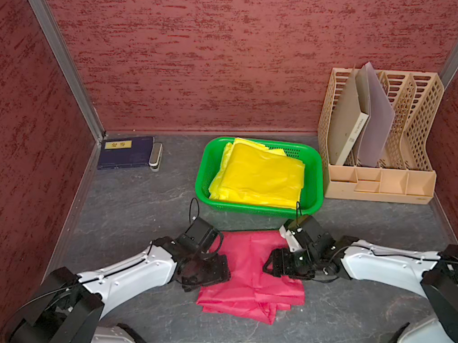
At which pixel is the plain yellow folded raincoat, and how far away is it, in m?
(250, 172), 1.020 m
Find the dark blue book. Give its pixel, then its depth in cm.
(126, 152), 115.3 cm
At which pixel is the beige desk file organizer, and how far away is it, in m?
(406, 174), 1.010 m
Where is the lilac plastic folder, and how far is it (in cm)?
(380, 118), 95.0 cm
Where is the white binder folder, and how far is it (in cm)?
(343, 135), 96.7 cm
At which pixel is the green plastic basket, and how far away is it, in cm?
(303, 150), 106.5 cm
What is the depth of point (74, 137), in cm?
110.1
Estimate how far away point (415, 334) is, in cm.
59.9
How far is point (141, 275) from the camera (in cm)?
53.9
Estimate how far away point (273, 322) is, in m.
0.803
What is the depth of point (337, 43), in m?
0.981
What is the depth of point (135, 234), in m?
0.974
